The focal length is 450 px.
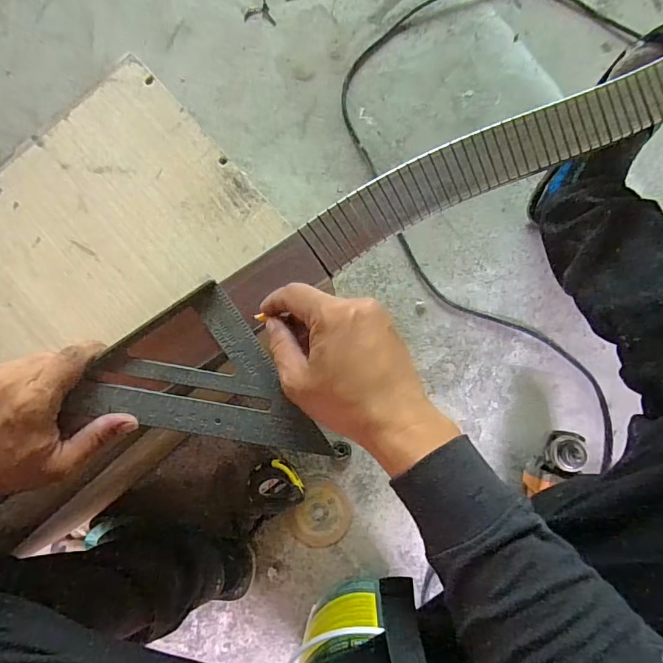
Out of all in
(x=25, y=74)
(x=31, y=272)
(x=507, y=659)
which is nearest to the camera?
(x=507, y=659)

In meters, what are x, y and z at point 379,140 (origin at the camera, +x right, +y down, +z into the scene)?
(0.073, -0.289, 0.689)

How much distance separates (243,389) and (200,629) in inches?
18.37

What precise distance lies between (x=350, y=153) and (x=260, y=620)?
2.254 ft

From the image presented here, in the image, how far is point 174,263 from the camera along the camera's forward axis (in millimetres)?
441

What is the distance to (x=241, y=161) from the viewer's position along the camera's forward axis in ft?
2.266

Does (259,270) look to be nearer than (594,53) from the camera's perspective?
Yes

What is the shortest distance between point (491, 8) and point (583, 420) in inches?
24.58

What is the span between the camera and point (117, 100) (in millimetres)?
450

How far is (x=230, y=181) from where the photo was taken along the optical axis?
44.1 centimetres

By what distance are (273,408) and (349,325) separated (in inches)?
5.28

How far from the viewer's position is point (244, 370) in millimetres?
381

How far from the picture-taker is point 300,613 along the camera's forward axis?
0.636m

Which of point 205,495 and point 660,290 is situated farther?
point 205,495

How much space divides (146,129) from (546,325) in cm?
56.2

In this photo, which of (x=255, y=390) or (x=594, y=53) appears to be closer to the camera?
(x=255, y=390)

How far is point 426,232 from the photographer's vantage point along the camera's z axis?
26.31 inches

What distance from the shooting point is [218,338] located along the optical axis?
0.379 meters

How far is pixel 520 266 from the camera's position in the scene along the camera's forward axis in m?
0.660

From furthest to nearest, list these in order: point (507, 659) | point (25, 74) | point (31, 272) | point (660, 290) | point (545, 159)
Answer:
point (25, 74)
point (31, 272)
point (545, 159)
point (660, 290)
point (507, 659)

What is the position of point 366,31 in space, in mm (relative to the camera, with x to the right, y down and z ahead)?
(53, -458, 693)

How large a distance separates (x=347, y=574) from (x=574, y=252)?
0.515 m

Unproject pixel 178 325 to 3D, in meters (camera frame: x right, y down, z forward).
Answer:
(-0.127, -0.005, 0.378)
